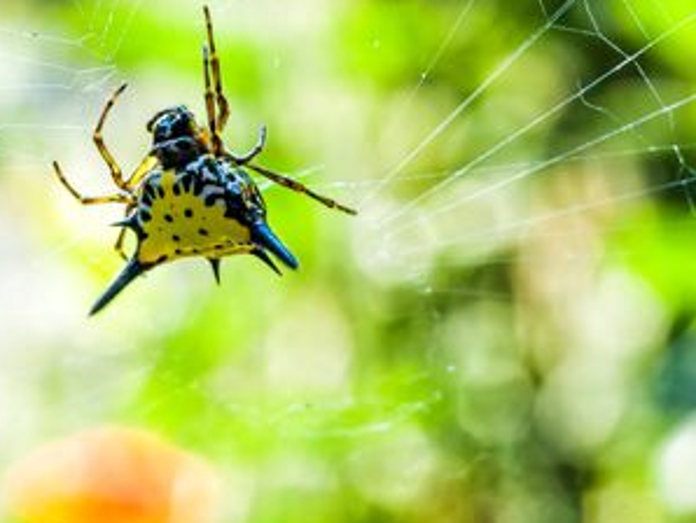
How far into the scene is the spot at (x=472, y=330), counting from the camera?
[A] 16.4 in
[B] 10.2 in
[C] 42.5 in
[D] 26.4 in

D

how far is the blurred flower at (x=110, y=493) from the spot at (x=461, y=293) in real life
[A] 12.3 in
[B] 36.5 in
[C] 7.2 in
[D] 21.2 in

C

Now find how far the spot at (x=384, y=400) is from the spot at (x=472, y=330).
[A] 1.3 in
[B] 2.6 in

B

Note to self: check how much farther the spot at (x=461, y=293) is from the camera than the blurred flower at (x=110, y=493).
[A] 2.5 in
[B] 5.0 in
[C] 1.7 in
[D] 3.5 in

B

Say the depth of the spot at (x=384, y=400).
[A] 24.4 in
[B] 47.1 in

A

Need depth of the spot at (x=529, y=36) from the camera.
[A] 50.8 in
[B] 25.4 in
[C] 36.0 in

B

